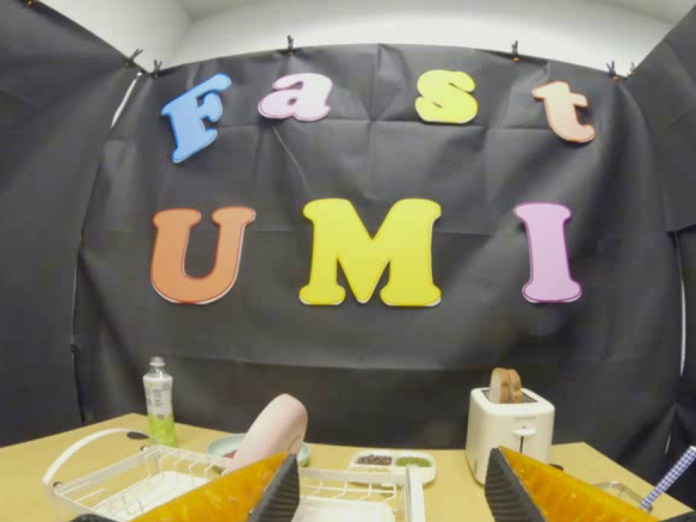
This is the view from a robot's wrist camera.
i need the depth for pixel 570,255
Approx. 0.910m
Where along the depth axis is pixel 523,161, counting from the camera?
Approx. 1.006m
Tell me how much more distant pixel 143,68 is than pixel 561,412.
Approx. 0.362m
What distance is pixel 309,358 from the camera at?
Approx. 0.889m
